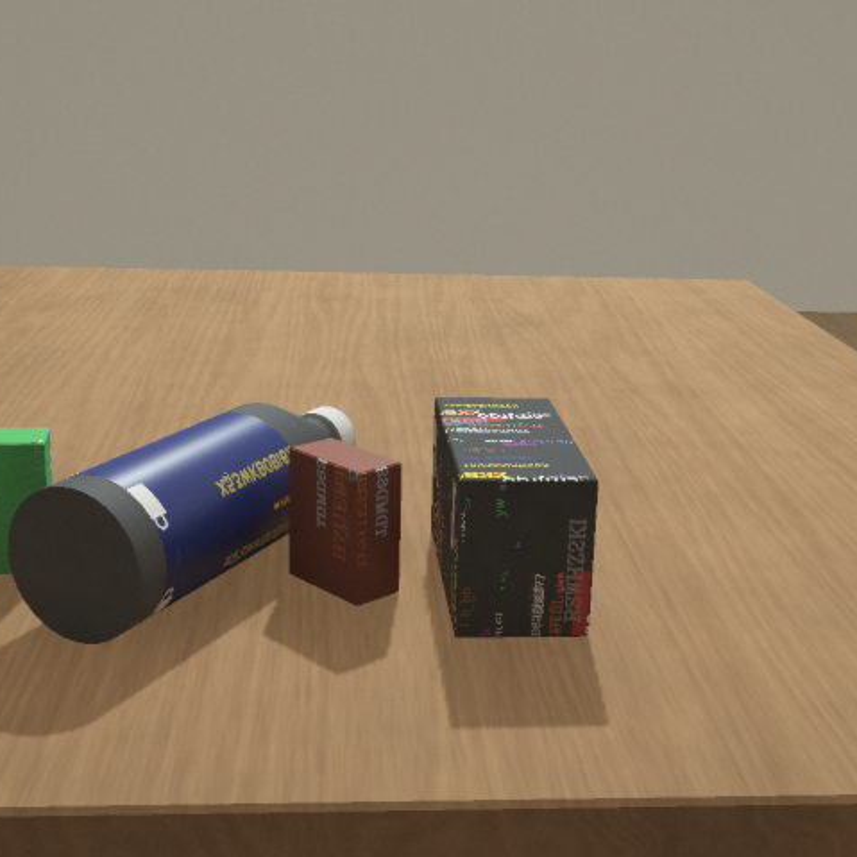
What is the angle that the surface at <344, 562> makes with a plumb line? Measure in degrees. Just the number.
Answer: 0
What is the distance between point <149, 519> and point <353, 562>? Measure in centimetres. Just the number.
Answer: 8.7
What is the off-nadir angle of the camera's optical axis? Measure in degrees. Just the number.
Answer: 73
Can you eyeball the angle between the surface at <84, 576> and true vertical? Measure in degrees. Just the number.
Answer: 0
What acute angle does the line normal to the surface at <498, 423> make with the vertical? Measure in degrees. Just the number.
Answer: 0
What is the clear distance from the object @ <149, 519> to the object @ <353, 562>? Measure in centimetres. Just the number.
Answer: 0.5
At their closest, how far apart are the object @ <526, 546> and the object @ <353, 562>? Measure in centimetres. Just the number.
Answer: 1.9
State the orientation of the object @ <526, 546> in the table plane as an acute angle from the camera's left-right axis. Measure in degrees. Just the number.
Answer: 86
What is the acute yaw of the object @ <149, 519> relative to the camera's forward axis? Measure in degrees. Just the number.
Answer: 25
